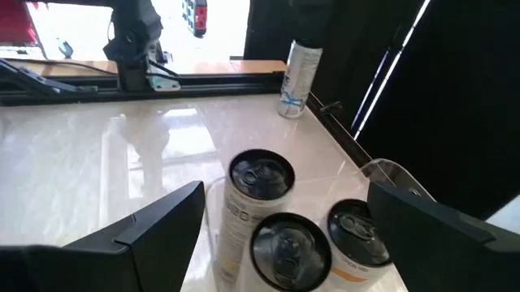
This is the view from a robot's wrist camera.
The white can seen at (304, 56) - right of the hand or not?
yes
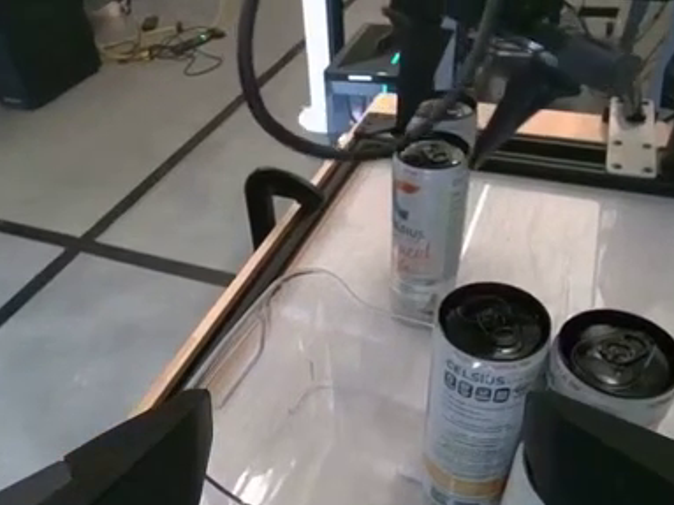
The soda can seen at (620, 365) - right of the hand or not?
yes
